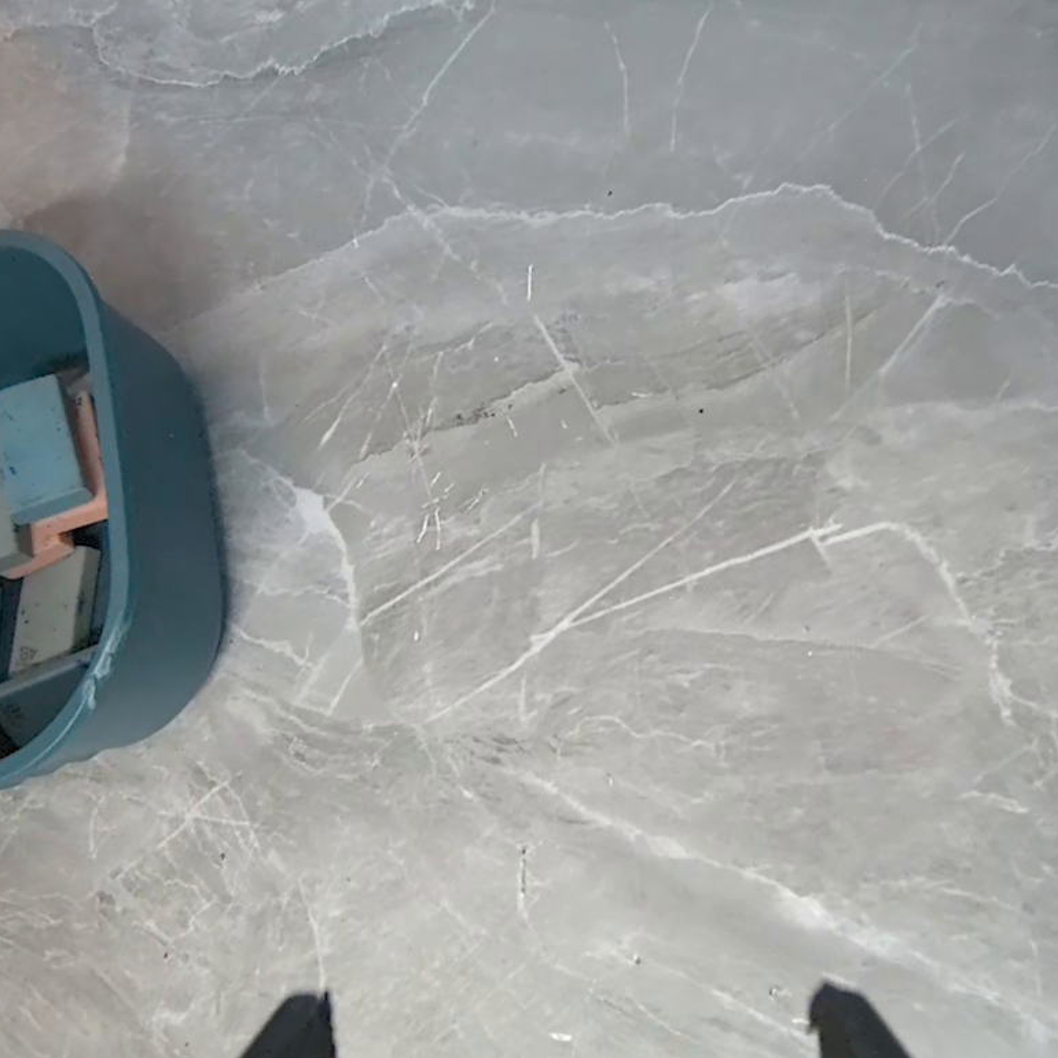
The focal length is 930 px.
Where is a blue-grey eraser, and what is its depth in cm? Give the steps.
Location: (30, 421)
Endpoints: (16, 385), (53, 515)
Apparent span = sqrt((53 - 16)^2 + (515 - 385)^2) = 135 px
Real span ≈ 4.7 cm
Distance from the camera = focal length * real span / apparent span = 930 * 4.7 / 135 = 32.4 cm
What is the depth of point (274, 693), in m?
0.313
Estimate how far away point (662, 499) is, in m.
0.291
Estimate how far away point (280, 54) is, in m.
0.368
